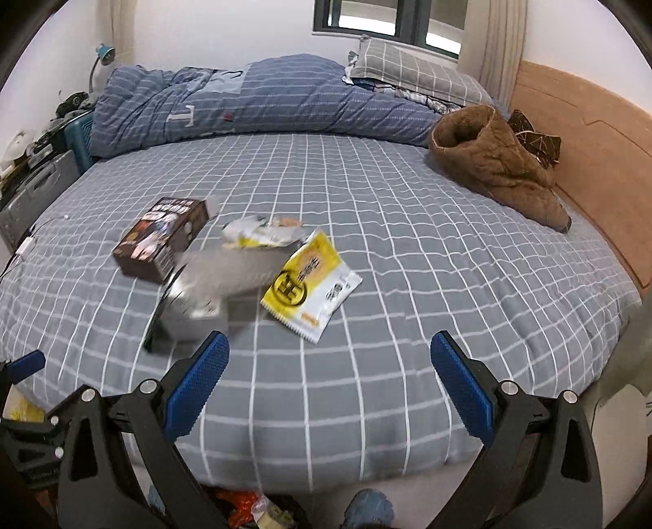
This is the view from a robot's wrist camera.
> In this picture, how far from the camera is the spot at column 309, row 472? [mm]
I'd say 167 millimetres.
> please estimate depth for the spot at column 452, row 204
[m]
The depth is 0.513 metres.
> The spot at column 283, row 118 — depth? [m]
The spot at column 283, row 118 sits about 0.755 metres away.
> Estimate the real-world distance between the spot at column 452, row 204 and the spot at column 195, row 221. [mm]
That's roughly 522 millimetres.
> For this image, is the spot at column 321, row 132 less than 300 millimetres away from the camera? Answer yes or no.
no
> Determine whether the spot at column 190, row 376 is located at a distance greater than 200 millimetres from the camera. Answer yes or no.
no
